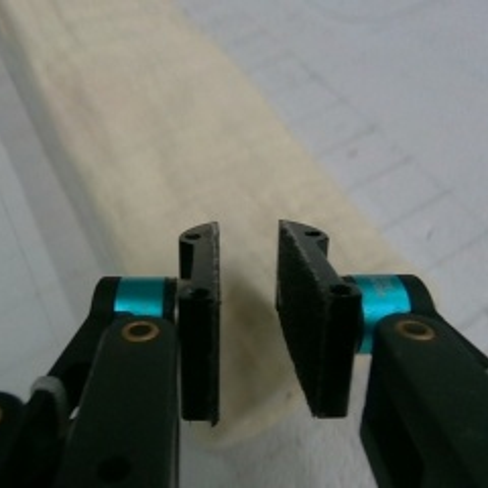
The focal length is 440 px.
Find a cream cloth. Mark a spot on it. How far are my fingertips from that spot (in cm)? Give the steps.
Where the fingertips would meet: pixel (237, 269), depth ≈ 11.2 cm
Cream cloth: pixel (186, 155), depth ≈ 17.5 cm
Forward = object depth − fingertip depth = 17.5 − 11.2 = 6.3 cm
Right of the fingertips ≈ -1.5 cm
Down from the fingertips ≈ -4.1 cm
Total distance = √(forward² + right² + down²) = √(6.3² + (-1.5)² + (-4.1)²) = 7.7 cm
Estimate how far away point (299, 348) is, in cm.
9.0
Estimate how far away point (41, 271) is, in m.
0.152
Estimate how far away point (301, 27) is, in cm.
21.8
